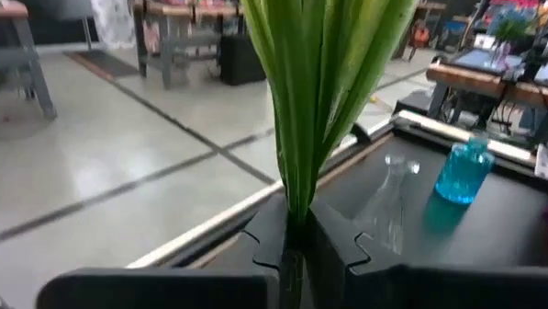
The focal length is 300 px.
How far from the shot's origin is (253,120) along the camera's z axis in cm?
286.2

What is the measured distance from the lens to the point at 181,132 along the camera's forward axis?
2.502 m

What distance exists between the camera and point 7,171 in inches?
72.20

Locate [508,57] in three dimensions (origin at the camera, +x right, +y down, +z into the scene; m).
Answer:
(1.296, -0.534, 1.653)

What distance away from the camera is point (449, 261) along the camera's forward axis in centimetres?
39.5

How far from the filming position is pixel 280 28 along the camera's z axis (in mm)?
78

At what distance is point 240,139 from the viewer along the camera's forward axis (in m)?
2.516

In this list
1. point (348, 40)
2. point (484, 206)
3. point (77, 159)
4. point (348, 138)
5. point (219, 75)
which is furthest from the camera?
point (219, 75)

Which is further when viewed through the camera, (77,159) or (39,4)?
(39,4)

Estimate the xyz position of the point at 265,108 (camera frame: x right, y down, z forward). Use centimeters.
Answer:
(-8.9, -49.2, 317.2)

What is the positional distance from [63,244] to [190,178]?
77.6 cm

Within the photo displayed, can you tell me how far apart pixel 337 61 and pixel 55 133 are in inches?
110.70

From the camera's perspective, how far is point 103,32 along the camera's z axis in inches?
176.36

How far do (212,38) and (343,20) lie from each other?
12.426ft

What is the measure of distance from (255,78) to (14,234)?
9.750 ft

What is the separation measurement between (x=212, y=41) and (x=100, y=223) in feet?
8.675

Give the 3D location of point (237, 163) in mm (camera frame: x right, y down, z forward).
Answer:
(-271, 64, 2191)

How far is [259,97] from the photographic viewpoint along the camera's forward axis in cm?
341.9

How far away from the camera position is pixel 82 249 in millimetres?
1390

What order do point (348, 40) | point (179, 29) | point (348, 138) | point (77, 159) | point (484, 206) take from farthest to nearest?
1. point (179, 29)
2. point (77, 159)
3. point (348, 138)
4. point (484, 206)
5. point (348, 40)

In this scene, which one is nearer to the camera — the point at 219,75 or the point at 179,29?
the point at 179,29

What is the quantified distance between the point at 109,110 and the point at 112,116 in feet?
0.428

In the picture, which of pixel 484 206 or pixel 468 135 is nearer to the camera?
pixel 484 206
